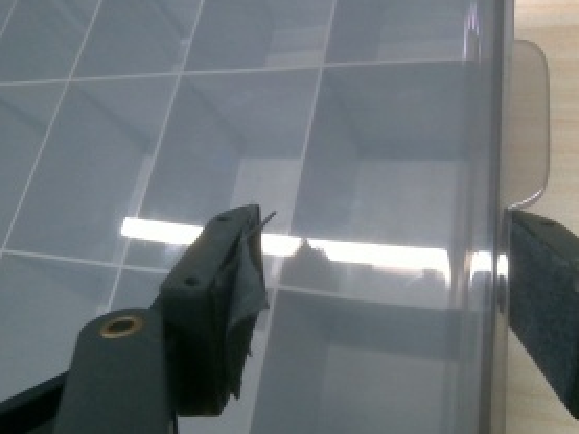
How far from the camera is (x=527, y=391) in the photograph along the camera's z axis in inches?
6.16

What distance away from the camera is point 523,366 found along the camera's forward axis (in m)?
0.158

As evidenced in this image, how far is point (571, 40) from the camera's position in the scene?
177 mm

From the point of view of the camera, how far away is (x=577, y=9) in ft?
0.588

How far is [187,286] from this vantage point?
0.237ft

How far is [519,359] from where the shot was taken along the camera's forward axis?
0.159 meters

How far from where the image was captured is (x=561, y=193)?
16.6 centimetres
